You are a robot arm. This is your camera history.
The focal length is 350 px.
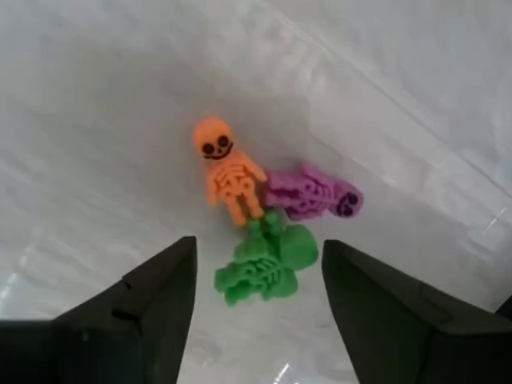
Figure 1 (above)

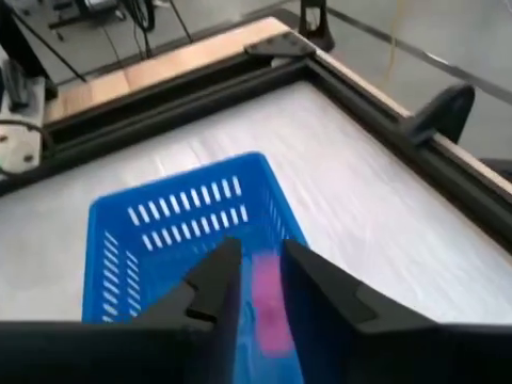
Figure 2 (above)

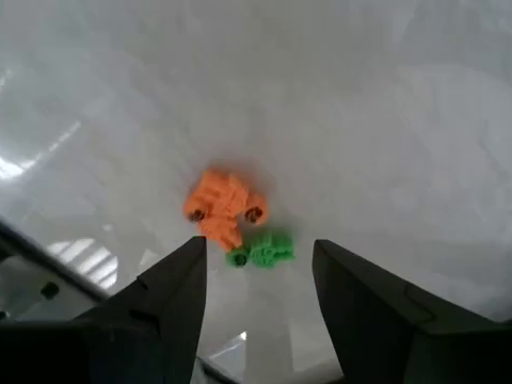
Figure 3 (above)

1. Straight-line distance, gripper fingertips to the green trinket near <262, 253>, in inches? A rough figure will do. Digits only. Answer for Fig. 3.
2
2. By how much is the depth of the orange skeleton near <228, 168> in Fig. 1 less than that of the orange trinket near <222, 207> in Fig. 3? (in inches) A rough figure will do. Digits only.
2
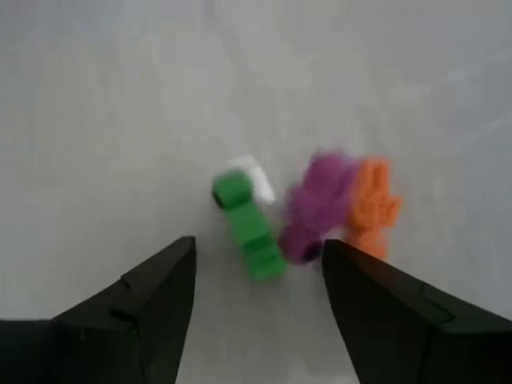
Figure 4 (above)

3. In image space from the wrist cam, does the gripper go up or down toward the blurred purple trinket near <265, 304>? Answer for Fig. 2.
down
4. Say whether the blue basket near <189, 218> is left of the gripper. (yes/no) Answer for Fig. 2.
yes
